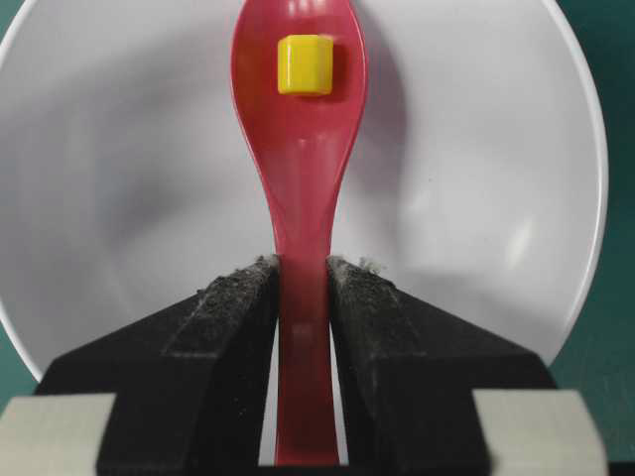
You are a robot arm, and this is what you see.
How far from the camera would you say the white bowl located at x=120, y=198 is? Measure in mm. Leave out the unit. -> 200
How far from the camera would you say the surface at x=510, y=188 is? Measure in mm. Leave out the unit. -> 172
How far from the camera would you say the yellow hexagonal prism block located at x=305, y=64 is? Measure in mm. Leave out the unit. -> 166
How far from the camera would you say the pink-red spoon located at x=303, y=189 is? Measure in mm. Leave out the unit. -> 169
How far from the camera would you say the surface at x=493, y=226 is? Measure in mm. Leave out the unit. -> 179
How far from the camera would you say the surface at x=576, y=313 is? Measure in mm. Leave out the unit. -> 142
